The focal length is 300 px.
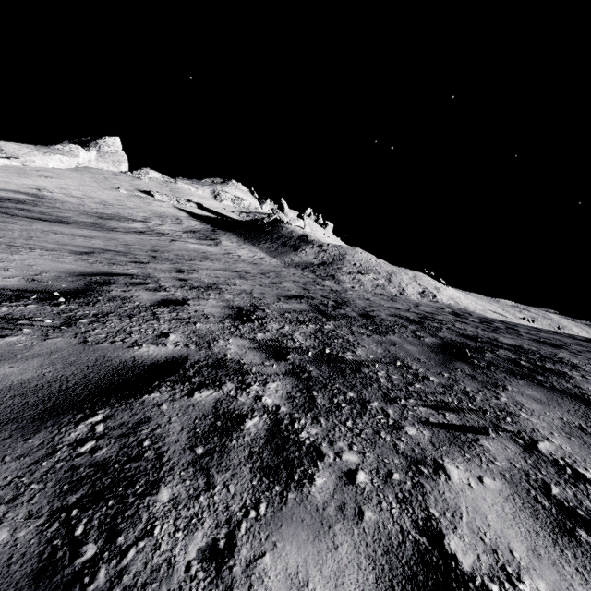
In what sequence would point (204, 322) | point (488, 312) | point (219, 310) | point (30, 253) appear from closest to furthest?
1. point (204, 322)
2. point (219, 310)
3. point (30, 253)
4. point (488, 312)

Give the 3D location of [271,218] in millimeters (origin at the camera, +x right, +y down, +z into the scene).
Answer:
(-2452, -8028, 30766)

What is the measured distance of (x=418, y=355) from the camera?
3.79 meters

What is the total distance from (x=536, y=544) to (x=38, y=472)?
2.08 m

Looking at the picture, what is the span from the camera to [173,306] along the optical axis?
4059mm

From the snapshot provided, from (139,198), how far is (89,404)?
35.6 metres

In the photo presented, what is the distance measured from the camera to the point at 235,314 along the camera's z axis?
436 cm

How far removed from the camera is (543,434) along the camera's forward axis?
2.14m

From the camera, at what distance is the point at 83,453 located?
1.30m

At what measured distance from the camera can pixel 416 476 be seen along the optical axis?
1504 millimetres

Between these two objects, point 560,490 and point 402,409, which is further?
point 402,409

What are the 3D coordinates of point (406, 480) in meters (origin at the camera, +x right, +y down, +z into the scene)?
(0.55, 0.92, 1.47)

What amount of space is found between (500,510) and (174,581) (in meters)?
1.43

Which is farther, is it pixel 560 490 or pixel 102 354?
pixel 102 354

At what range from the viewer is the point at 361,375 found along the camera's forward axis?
9.33 feet

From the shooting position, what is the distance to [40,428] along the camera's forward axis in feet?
4.62

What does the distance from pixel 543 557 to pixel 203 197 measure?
5020 cm

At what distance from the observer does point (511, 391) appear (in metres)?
2.93

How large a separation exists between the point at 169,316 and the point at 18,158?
3784cm

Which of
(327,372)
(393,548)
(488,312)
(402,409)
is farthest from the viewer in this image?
(488,312)

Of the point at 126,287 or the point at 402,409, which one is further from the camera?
the point at 126,287

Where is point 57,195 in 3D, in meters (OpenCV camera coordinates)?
(-17.65, -7.44, 21.94)

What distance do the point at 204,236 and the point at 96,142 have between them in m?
36.9
